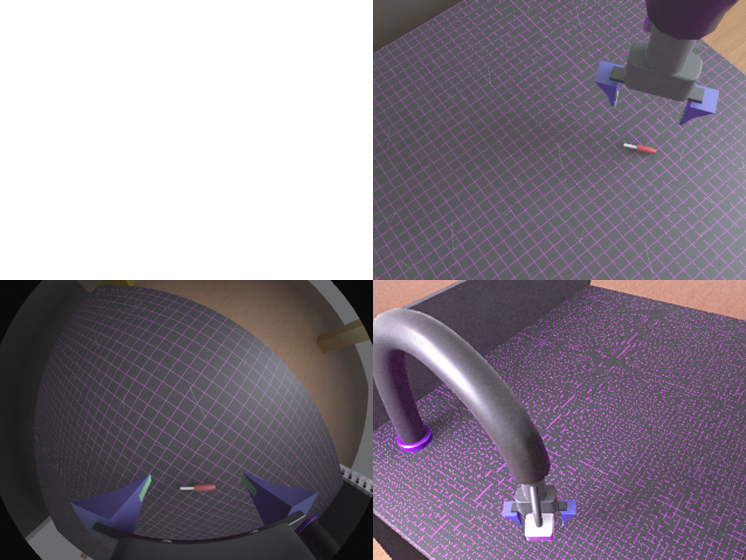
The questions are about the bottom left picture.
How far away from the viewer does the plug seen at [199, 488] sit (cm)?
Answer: Roughly 13.2 cm.
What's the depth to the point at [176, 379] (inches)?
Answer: About 5.0 in.
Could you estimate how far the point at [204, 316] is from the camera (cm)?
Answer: Close to 11.4 cm.
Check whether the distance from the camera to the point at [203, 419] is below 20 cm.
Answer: Yep
